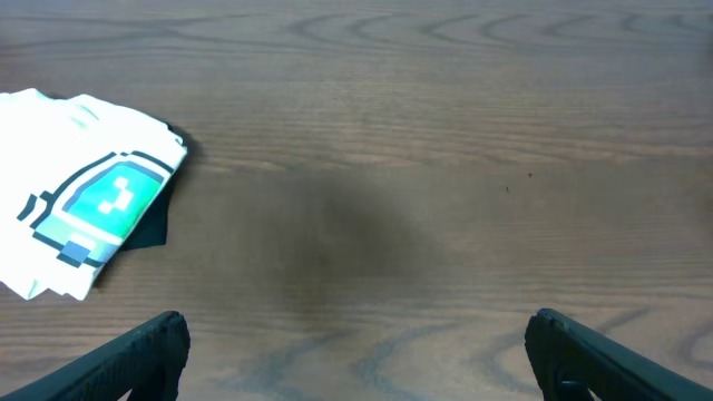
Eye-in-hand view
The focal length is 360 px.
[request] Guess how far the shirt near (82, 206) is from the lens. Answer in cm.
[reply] ~31.0 centimetres.
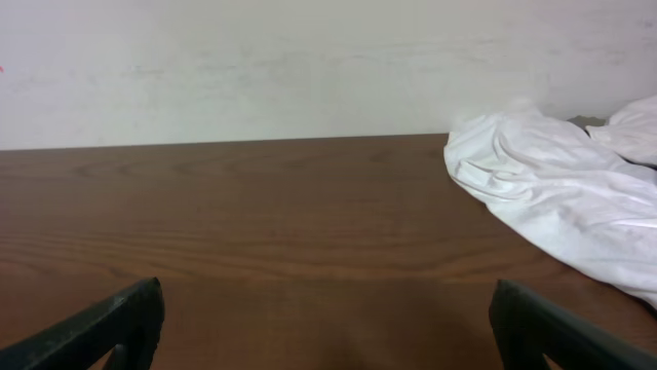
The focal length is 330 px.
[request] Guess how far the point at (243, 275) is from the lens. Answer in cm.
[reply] ~33.5 centimetres.
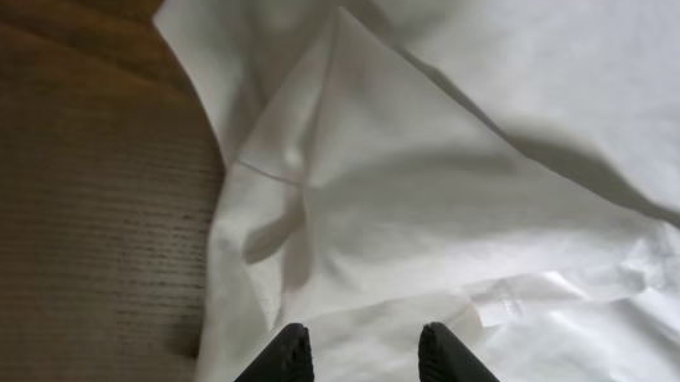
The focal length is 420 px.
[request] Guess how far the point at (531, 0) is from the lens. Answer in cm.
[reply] ~17.1 centimetres.
